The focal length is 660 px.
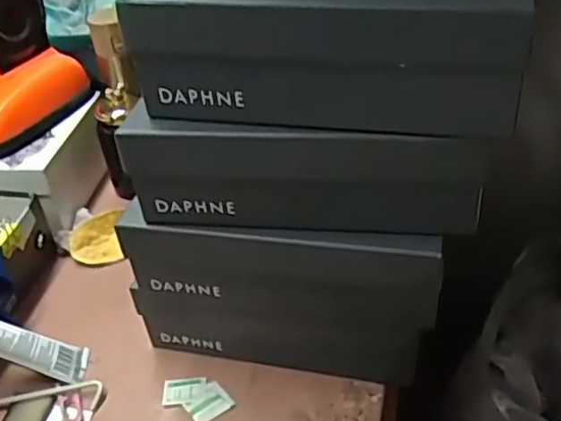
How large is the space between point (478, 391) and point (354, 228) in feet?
0.981

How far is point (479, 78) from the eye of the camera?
1.486 feet

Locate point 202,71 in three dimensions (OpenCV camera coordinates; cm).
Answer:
(-5.9, -10.6, 51.7)

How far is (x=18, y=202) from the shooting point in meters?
0.844

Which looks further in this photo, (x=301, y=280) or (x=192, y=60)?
(x=301, y=280)

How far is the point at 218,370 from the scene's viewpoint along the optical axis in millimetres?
700

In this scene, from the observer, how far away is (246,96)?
51.8 centimetres

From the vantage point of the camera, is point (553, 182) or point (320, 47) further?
point (553, 182)

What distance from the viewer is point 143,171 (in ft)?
1.858

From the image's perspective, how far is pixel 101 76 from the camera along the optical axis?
0.963 metres

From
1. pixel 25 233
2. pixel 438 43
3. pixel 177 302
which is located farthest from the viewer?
pixel 25 233

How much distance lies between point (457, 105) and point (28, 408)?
520mm

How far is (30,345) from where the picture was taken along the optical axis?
0.687m

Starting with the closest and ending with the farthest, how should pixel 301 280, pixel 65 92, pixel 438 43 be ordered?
pixel 438 43 → pixel 301 280 → pixel 65 92

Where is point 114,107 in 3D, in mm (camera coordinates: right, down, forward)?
(-222, -137, 904)

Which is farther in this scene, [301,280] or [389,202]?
[301,280]

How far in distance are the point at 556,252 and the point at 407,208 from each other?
18.96 inches

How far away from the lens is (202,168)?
1.804ft

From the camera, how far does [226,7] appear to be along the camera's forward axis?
1.572 ft

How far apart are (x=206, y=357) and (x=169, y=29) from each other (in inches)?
14.28

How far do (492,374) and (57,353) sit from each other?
466 millimetres

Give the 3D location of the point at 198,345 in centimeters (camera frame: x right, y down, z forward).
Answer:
(-8.9, 14.8, 71.6)

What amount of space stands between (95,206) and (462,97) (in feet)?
2.095
